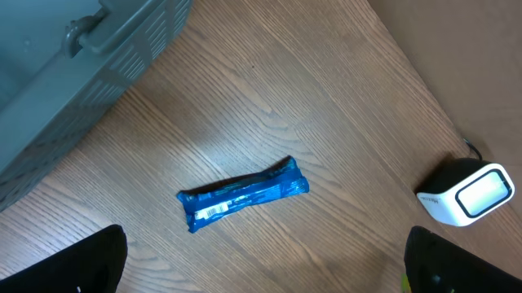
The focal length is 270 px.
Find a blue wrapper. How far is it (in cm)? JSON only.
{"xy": [269, 185], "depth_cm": 39.9}
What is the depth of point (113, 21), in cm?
15.4
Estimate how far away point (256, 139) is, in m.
0.420
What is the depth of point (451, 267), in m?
0.069
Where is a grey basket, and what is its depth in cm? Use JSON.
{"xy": [59, 96], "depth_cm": 16.2}
